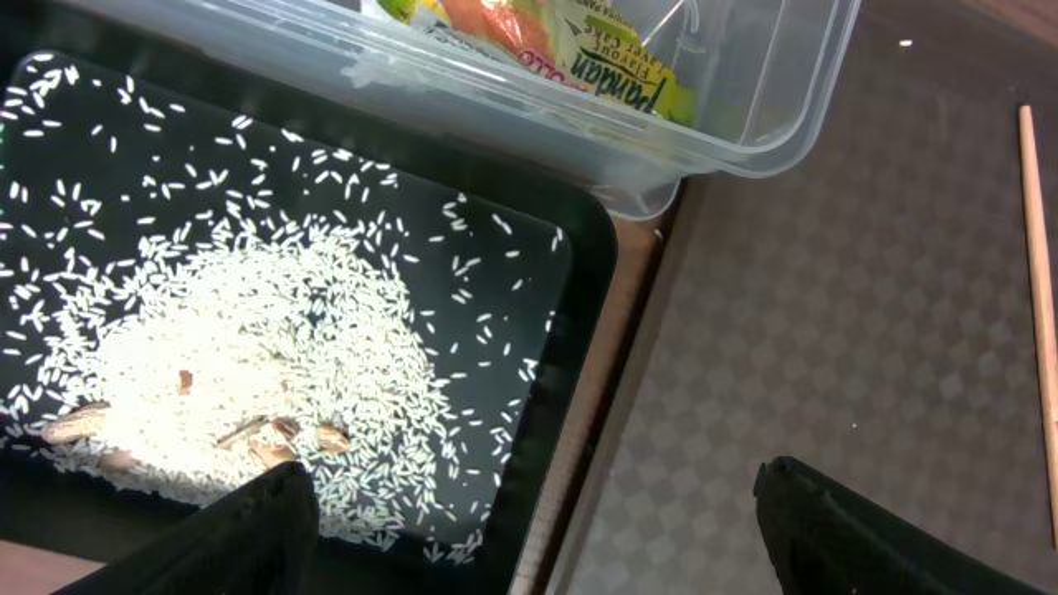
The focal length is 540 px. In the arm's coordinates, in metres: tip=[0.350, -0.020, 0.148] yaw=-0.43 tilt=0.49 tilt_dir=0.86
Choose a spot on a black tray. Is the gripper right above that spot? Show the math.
Black tray: pixel (63, 513)
Where the gripper would land: (480, 376)
Gap right in the image ≈ -0.169 m
Gap up in the image ≈ -0.054 m
Image right, in the arm's axes = (cos(yaw), sin(yaw)) = (cos(-0.43), sin(-0.43)) = (0.909, -0.417)
Image up, in the arm's axes = (-sin(yaw), cos(yaw)) = (0.417, 0.909)
Move = gap right × image right + gap up × image up = -0.169 × (0.909, -0.417) + (-0.054) × (0.417, 0.909) = (-0.176, 0.021) m
Target = tip + move = (0.350, -0.020) + (-0.176, 0.021) = (0.174, 0.001) m
Length of the move = √((-0.176)² + 0.021²) = 0.177 m
Lined up (within 0.02 m)? 0.177 ≥ 0.02, so no
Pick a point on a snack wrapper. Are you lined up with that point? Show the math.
Snack wrapper: pixel (567, 38)
Where the gripper would land: (480, 376)
Gap right in the image ≈ 0.032 m
Gap up in the image ≈ 0.144 m
Image right, in the arm's axes = (cos(yaw), sin(yaw)) = (cos(-0.43), sin(-0.43)) = (0.909, -0.417)
Image up, in the arm's axes = (-sin(yaw), cos(yaw)) = (0.417, 0.909)
Move = gap right × image right + gap up × image up = 0.032 × (0.909, -0.417) + 0.144 × (0.417, 0.909) = (0.089, 0.118) m
Target = tip + move = (0.350, -0.020) + (0.089, 0.118) = (0.439, 0.098) m
Length of the move = √(0.089² + 0.118²) = 0.148 m
Lined up (within 0.02 m)? 0.148 ≥ 0.02, so no
